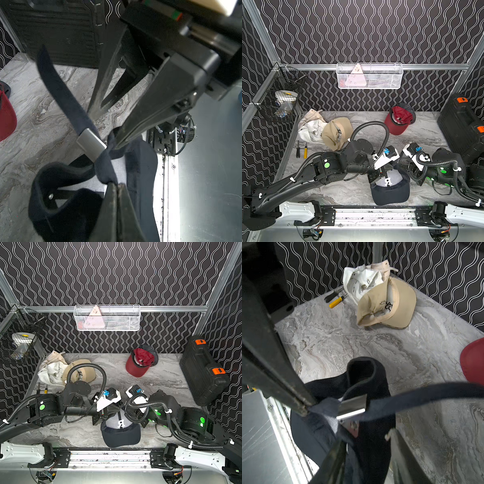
**Give an estimate of the distance between the surface at (246, 390) and the surface at (363, 293).**
22.6 inches

**Please report the distance between the lens and the surface at (478, 450).**
13.9 inches

**Distance of the surface at (393, 371) from the lens?**
18.9 inches

**I need to know which is nearer the camera, the surface at (363, 293) or the surface at (465, 373).**
the surface at (465, 373)

**Quick one: the surface at (389, 314) or the surface at (246, 390), which is farther out from the camera?**
the surface at (389, 314)

**From the camera's point of view, is the surface at (338, 267) more than 70 inches away? (yes/no)**
no

**Any idea how far the surface at (389, 314) is from the surface at (393, 371)?**
9.3 inches

